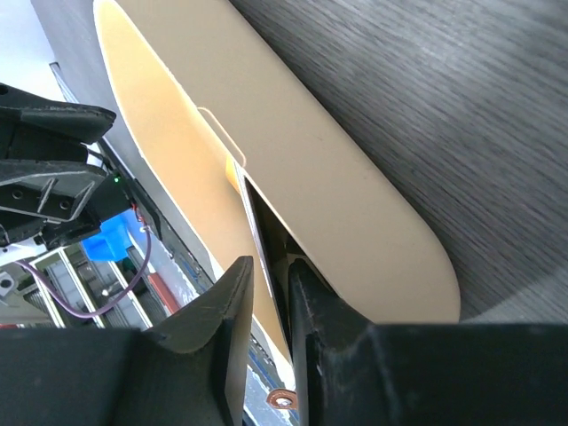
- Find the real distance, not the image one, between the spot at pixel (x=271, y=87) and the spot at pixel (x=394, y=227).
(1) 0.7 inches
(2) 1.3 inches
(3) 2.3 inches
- (3)
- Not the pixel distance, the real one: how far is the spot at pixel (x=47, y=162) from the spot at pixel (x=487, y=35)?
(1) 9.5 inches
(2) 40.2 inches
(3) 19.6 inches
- (1)
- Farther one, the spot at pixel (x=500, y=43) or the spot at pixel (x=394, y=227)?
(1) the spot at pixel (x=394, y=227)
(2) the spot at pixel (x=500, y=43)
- (1)
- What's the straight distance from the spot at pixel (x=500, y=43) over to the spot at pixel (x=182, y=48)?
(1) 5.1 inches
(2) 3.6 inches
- (2)
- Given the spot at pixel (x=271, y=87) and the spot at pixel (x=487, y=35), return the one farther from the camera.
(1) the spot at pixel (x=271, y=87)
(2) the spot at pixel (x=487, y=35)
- (1)
